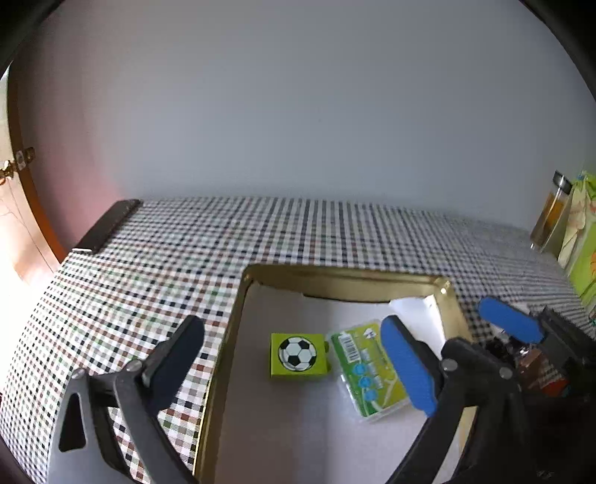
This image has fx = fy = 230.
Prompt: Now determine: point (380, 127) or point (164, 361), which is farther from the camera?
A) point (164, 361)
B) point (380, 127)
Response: B

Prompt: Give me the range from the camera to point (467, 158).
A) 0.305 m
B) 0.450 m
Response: A

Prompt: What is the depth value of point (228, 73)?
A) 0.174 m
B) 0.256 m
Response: B

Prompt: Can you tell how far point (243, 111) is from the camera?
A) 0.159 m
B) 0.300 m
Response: B

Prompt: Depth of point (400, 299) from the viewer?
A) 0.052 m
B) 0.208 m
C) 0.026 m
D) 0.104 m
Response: B

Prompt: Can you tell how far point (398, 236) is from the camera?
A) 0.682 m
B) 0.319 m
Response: B

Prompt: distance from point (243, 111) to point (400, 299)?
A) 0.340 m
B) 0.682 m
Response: A

